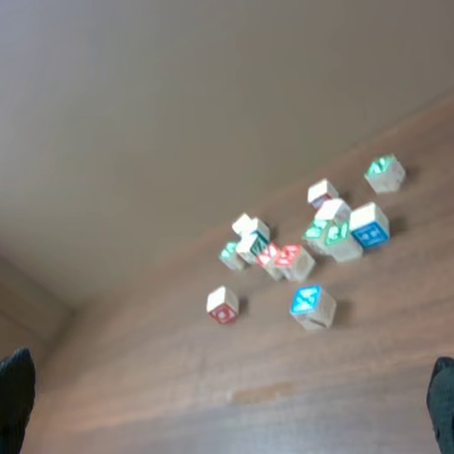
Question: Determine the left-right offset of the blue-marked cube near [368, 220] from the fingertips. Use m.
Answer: right 0.138 m

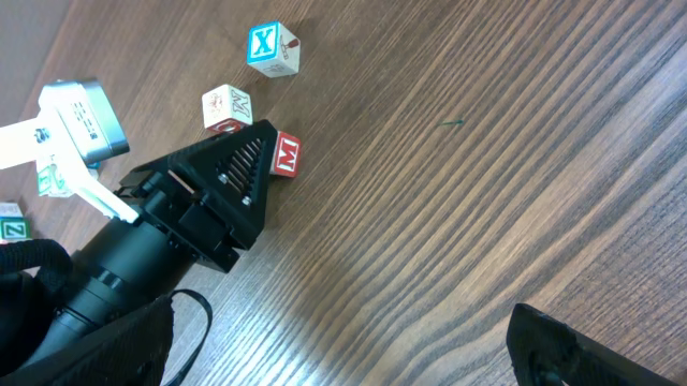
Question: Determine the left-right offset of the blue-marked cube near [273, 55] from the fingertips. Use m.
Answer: left 0.052 m

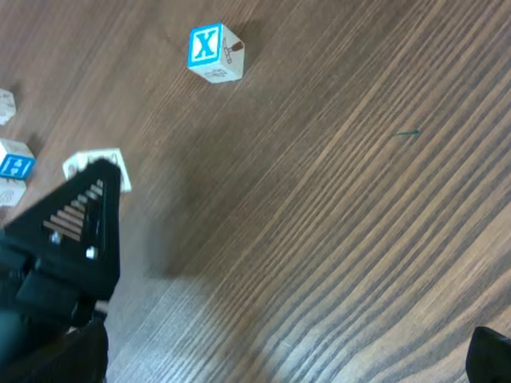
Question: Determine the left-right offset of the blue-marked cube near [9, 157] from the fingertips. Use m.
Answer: left 0.289 m

